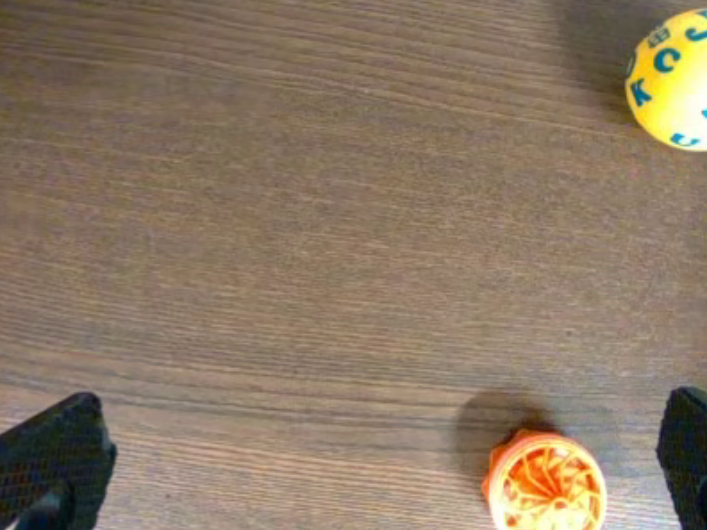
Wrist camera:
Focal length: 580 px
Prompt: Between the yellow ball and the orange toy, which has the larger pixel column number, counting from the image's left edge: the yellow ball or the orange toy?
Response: the yellow ball

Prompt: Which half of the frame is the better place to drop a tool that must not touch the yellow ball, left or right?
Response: left

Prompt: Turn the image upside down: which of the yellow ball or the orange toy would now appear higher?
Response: the orange toy

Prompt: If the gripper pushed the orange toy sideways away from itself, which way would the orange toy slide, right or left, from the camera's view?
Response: right

